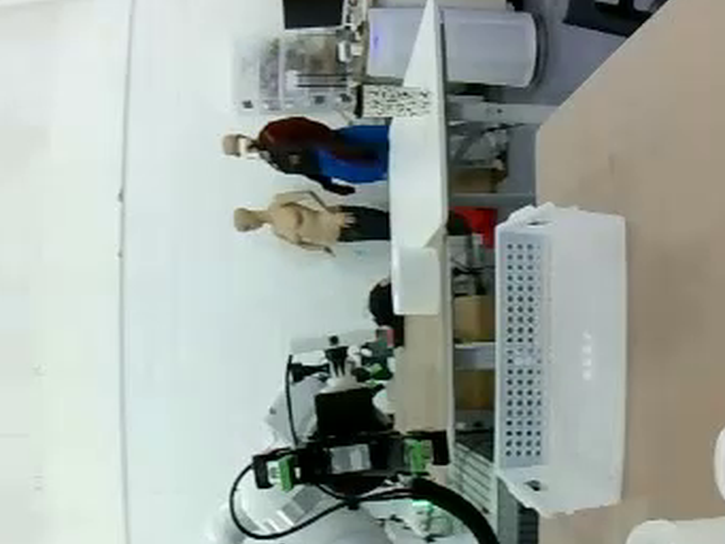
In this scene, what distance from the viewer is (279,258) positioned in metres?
4.407

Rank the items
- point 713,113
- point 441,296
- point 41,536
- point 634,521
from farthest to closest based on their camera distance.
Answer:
point 41,536, point 441,296, point 634,521, point 713,113

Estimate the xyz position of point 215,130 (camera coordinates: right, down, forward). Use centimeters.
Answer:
(-84.8, -83.8, 440.8)

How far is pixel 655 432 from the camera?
603 millimetres

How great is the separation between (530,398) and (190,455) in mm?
3735

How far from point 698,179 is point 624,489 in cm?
29.7

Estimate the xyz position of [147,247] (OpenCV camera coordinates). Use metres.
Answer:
(-1.234, -0.158, 4.331)

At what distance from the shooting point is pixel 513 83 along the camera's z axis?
11.492 feet

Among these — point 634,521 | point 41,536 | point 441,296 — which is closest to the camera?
point 634,521

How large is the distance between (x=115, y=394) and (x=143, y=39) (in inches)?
83.44

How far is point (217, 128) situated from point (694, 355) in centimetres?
412.1

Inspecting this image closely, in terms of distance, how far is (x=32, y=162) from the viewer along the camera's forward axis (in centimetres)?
428.8

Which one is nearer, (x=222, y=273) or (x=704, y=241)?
(x=704, y=241)

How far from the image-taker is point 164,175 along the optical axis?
14.325 feet

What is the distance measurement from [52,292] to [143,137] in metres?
1.052

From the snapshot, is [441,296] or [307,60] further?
[307,60]

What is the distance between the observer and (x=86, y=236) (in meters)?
4.292

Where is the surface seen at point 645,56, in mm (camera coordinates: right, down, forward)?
(244, -193, 625)

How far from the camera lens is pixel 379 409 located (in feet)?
2.076

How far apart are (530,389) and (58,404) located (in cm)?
391.7

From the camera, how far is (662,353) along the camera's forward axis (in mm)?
599

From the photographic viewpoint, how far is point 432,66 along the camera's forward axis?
176.1 cm

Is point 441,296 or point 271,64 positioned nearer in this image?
point 441,296
